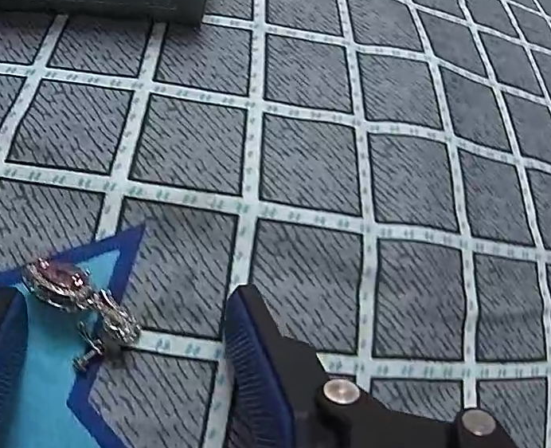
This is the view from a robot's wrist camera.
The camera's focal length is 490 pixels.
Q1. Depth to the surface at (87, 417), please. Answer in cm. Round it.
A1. 11 cm

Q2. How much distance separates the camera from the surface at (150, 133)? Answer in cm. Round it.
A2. 15 cm

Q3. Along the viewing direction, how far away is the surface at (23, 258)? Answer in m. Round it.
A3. 0.12 m

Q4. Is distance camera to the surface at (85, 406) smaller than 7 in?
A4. yes

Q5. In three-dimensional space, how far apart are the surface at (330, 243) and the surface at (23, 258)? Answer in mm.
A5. 91 mm

